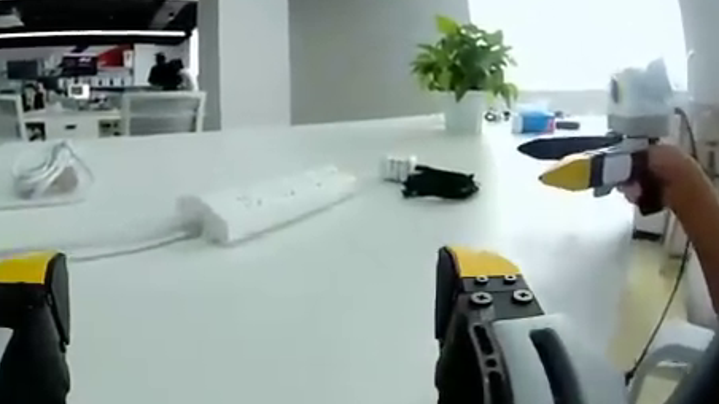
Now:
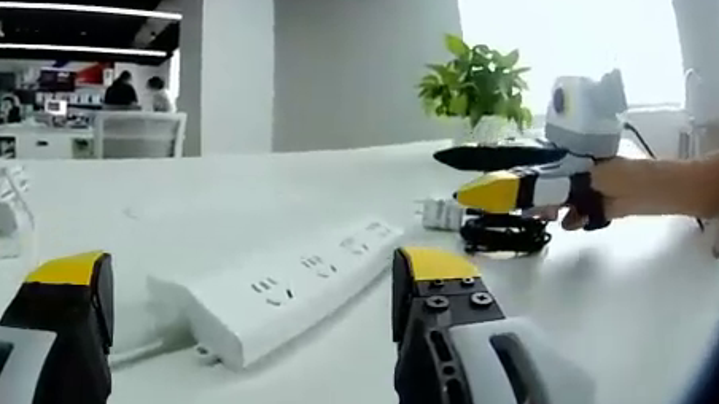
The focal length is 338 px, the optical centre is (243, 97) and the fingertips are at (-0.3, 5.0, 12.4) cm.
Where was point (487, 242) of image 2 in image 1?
[419, 190]
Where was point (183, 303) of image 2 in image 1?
[201, 209]
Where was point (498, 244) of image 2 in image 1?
[428, 191]
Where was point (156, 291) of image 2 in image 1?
[183, 205]
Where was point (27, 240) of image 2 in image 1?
[89, 191]
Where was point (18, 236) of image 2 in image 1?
[80, 189]
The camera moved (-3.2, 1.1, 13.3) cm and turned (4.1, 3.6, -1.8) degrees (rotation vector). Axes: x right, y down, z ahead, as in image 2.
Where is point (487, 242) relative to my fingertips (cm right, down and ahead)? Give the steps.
Match in image 1: (419, 190)
Lens distortion: too large to triangulate
Depth by eye: about 22.2 cm
Right of the camera: about 21.7 cm
Down from the camera: about 12.9 cm
From the fingertips = (right, down, depth) - fingertips = (21.7, 12.9, 22.2) - (-0.3, 5.0, 12.4) = (22.0, 7.9, 9.8) cm
If I closed now, would that point be between the fingertips? no
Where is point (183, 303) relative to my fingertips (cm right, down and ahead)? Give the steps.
Match in image 1: (201, 209)
Lens distortion: too large to triangulate
Depth by eye: about 15.9 cm
Right of the camera: about -3.3 cm
Down from the camera: about 11.3 cm
From the fingertips = (right, down, depth) - fingertips = (-3.3, 11.3, 15.9) - (-0.3, 5.0, 12.4) = (-3.0, 6.3, 3.5) cm
If I closed now, would that point be between the fingertips? no
